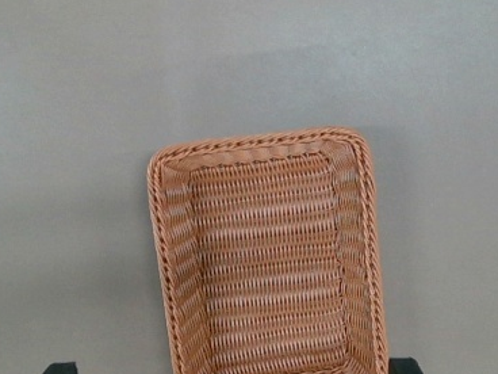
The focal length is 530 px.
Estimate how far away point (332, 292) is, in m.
0.641
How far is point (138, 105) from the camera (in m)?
0.618
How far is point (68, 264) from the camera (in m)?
0.646
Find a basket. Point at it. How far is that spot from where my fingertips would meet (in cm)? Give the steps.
Where the fingertips would meet: at (235, 369), depth: about 16.4 cm
Basket: at (264, 229), depth: about 63.3 cm
Forward = object depth - fingertip depth = 63.3 - 16.4 = 46.9 cm
Right of the fingertips: about 0.4 cm
Down from the fingertips: about 0.2 cm
Straight-line distance = sqrt(forward^2 + right^2 + down^2) = sqrt(46.9^2 + 0.4^2 + 0.2^2) = 46.9 cm
